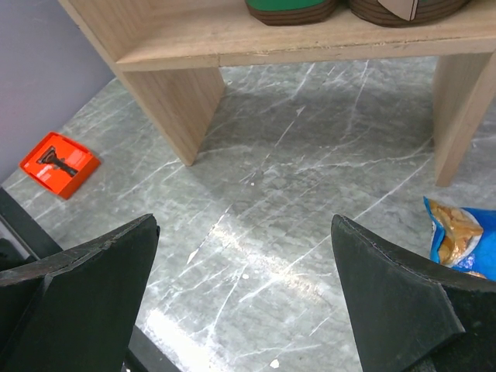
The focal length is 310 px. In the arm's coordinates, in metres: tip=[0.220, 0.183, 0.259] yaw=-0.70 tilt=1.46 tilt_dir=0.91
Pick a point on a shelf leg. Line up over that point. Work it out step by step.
Shelf leg: at (463, 77)
Where the gripper would land: (311, 315)
Gap right in the image: about 0.191 m
Gap up in the image: about 0.196 m
Image right, in the arm's axes = (cos(yaw), sin(yaw)) = (cos(-0.70), sin(-0.70)) = (0.765, -0.644)
Image up, in the arm's axes = (-sin(yaw), cos(yaw)) = (0.644, 0.765)
Move = gap right * image right + gap up * image up = 0.191 * (0.765, -0.644) + 0.196 * (0.644, 0.765) = (0.272, 0.027) m
New position = tip + move = (0.220, 0.183) + (0.272, 0.027) = (0.492, 0.210) m
Length of the move = sqrt(0.272^2 + 0.027^2) = 0.273 m
Already lined up (within 0.02 m)? 0.273 >= 0.02, so no
